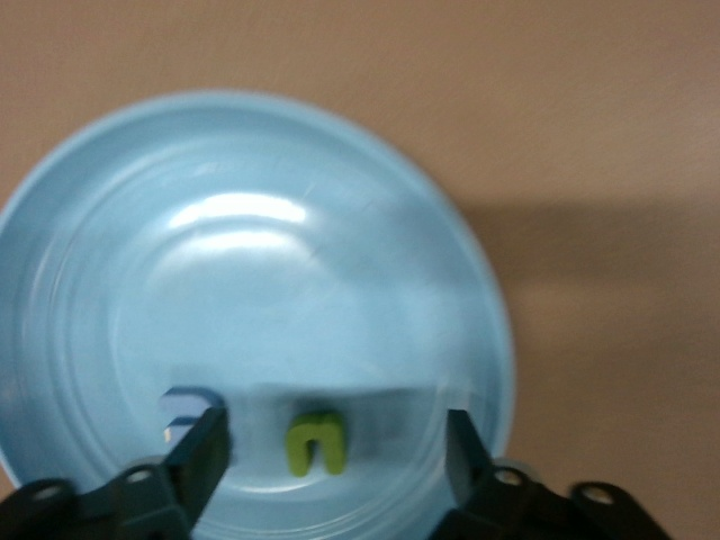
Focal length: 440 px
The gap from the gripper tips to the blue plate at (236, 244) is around 3.3 in.
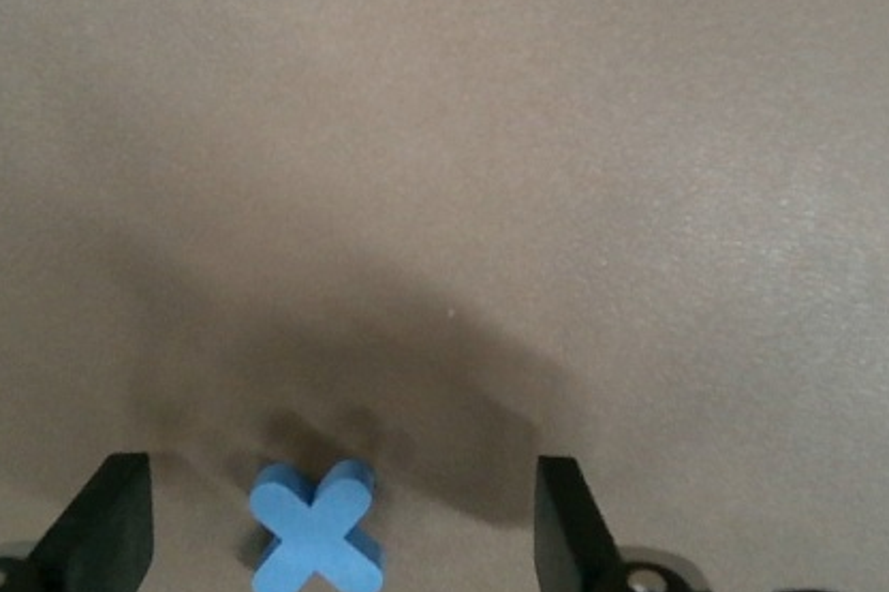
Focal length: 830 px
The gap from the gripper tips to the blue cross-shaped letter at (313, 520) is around 0.6 in.
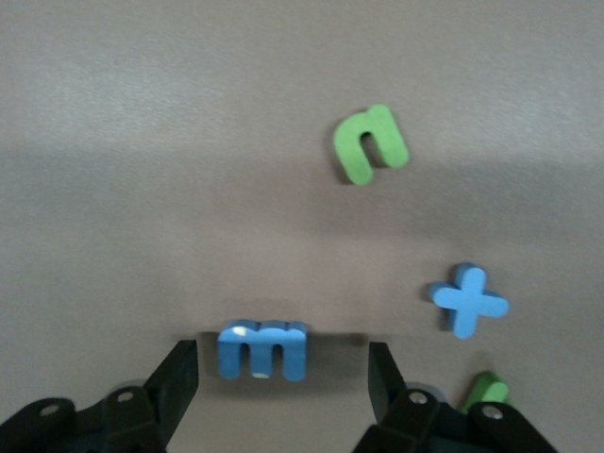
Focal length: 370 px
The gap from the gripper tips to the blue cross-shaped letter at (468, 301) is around 3.3 in.
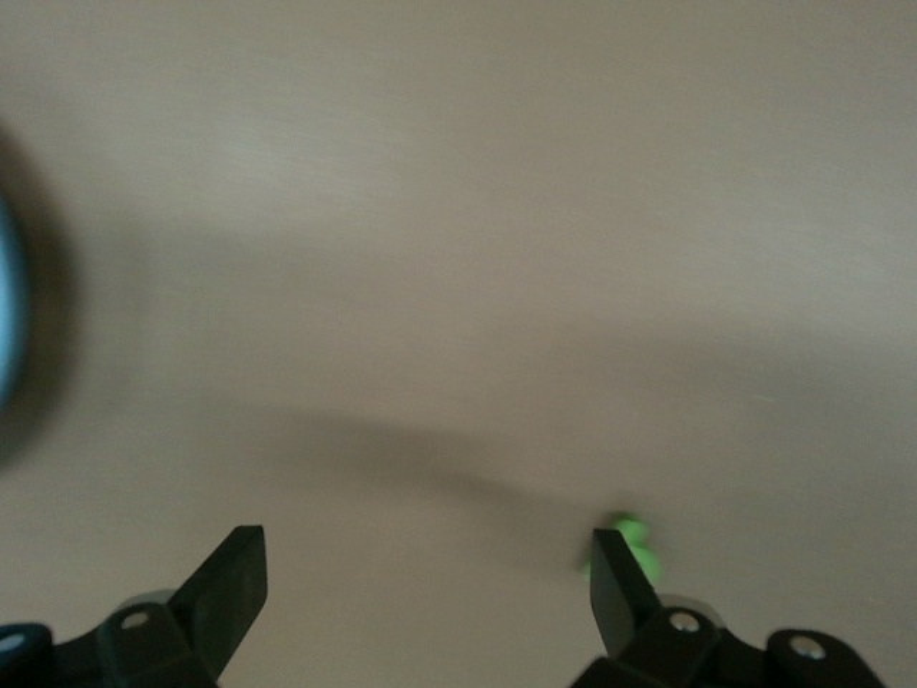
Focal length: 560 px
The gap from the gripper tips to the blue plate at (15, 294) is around 7.9 in.
